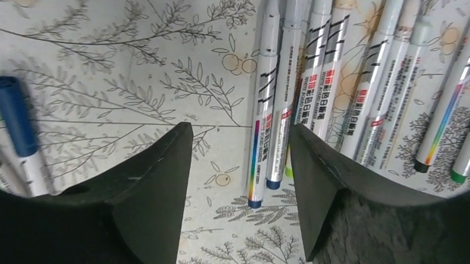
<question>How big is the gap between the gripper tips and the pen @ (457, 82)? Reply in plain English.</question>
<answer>I estimate 0.137 metres.</answer>
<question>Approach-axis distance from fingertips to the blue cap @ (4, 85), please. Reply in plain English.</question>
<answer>Approx. 0.020 metres.</answer>
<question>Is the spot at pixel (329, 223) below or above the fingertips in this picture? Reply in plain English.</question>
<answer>The spot at pixel (329, 223) appears below the fingertips in the picture.</answer>
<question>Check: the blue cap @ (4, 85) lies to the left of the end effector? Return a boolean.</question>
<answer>True</answer>
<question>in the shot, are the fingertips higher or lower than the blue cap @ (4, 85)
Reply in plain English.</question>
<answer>The fingertips are lower in the shot.</answer>
